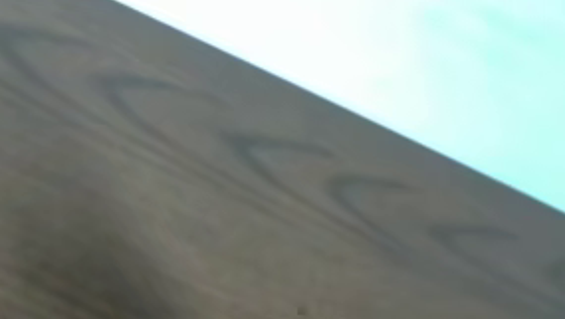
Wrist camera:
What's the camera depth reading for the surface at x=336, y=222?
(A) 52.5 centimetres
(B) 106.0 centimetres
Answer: A
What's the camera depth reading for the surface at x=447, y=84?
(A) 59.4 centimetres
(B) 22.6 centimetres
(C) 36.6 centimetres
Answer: A
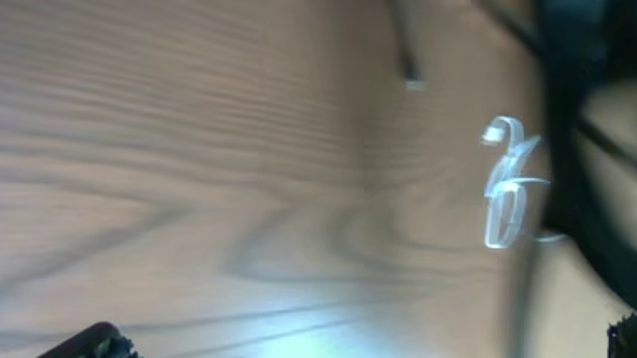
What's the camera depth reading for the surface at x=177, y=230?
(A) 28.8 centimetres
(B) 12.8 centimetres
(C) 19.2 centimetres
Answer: A
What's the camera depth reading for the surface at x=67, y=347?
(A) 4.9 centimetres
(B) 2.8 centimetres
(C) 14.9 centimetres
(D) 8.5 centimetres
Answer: D
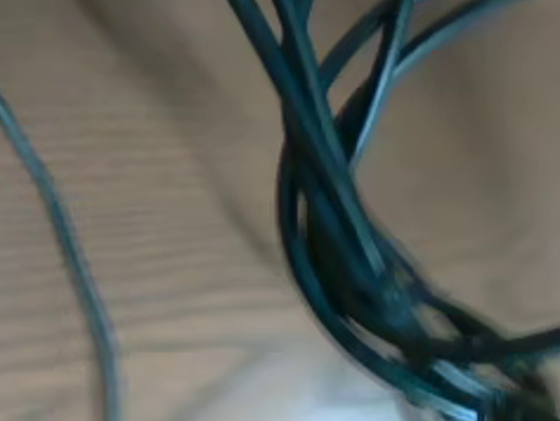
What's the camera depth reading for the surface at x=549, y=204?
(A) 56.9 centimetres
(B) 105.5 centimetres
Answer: A
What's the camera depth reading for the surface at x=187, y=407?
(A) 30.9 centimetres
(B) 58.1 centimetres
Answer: A
